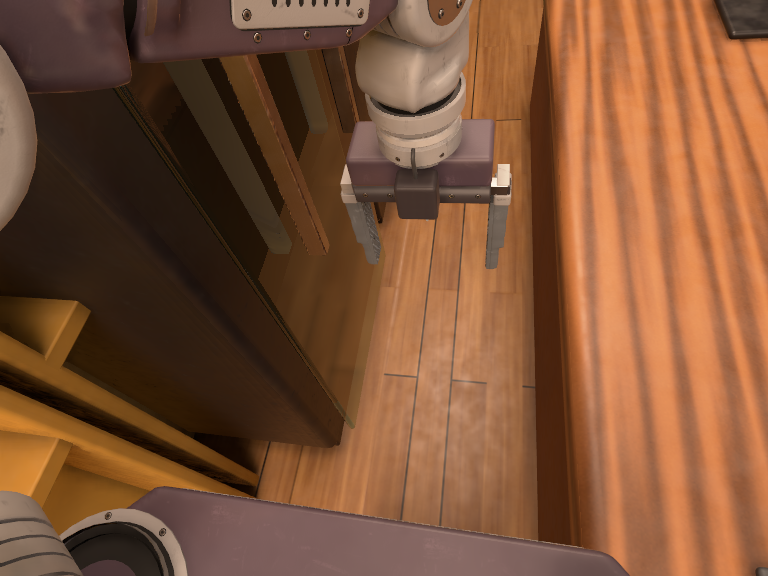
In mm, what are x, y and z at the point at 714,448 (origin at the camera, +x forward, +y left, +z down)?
(631, -442, 214)

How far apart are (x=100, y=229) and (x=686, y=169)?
98.7cm

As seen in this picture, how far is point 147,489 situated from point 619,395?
1.360m

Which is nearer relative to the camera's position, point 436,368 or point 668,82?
point 668,82

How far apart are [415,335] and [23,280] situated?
1231mm

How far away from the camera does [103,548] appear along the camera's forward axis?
0.374 m

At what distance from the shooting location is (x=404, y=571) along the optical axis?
33.6 centimetres

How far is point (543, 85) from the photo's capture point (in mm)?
1797

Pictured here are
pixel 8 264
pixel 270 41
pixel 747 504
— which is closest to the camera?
pixel 270 41

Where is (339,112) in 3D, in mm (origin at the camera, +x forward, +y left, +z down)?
(1077, 102, -401)

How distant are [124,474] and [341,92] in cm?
103.5

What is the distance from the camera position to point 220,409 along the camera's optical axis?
1.309m

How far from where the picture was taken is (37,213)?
23.54 inches

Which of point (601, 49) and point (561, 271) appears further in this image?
point (601, 49)

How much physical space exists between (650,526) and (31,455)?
0.937 m

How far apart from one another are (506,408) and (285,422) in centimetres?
72.8

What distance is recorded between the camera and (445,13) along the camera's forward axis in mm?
259

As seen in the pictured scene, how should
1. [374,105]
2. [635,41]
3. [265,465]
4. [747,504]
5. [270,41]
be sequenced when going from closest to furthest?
1. [270,41]
2. [374,105]
3. [747,504]
4. [635,41]
5. [265,465]

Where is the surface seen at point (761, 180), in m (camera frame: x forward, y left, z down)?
(0.852, -0.681, -0.194)

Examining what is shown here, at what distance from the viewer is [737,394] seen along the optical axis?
0.663m

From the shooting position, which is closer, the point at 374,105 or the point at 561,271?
the point at 374,105

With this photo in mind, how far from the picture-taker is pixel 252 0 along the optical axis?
17.9cm

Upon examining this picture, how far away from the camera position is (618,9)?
1.192 meters
